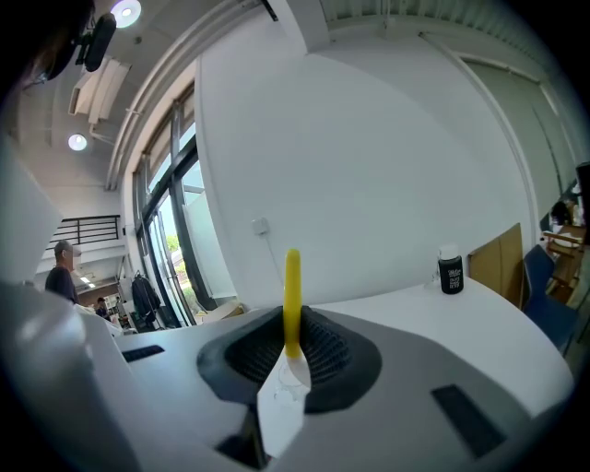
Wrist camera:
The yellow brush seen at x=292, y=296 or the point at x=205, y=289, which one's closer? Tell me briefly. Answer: The yellow brush seen at x=292, y=296, I think.
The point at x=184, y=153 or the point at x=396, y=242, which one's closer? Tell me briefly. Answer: The point at x=396, y=242, I think.
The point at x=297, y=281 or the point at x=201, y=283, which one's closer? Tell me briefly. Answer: The point at x=297, y=281, I think.
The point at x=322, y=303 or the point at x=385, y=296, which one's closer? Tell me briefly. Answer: The point at x=385, y=296, I think.
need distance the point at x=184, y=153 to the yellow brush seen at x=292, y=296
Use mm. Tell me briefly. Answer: Approximately 2242 millimeters.
